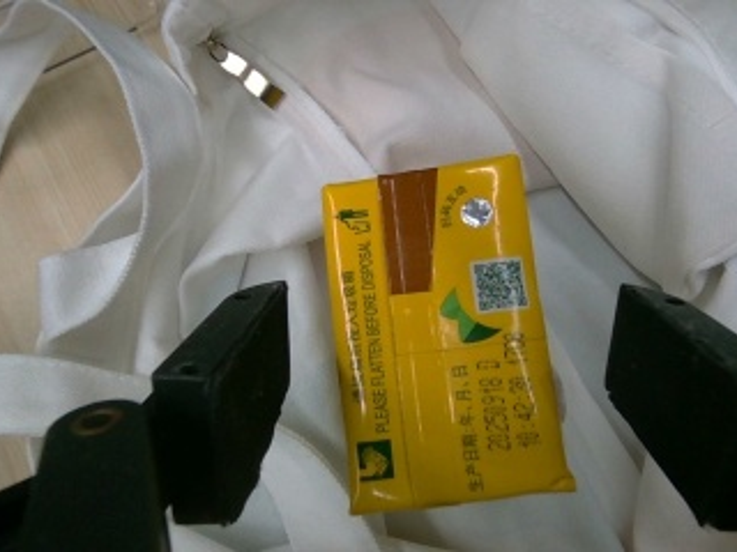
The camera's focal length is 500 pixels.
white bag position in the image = (627, 148)
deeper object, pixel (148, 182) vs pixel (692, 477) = Pixel (148, 182)
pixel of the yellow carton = (445, 334)
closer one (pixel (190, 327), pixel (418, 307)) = Pixel (418, 307)
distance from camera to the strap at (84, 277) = 16 centimeters
